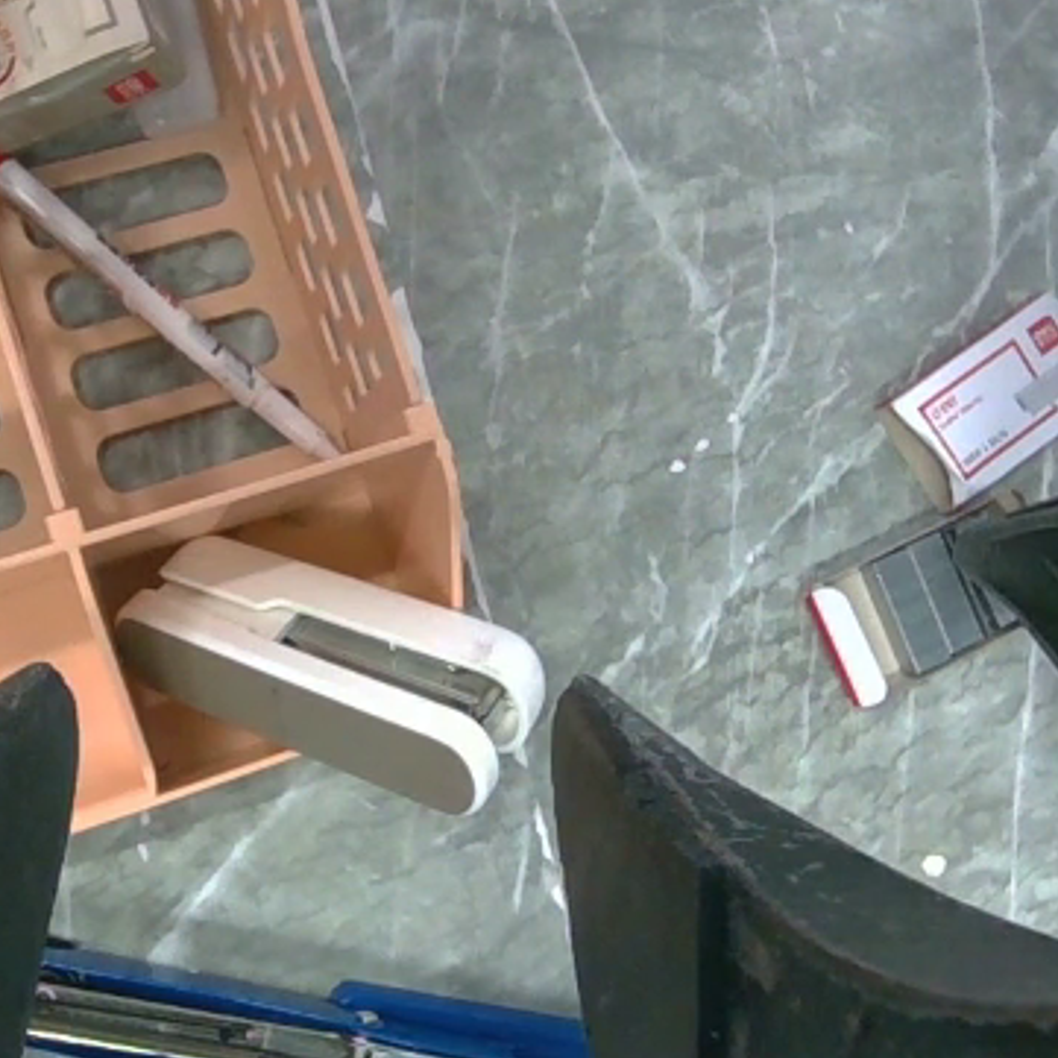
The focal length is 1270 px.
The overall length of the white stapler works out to 10.1 cm.
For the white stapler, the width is 4.2 cm.
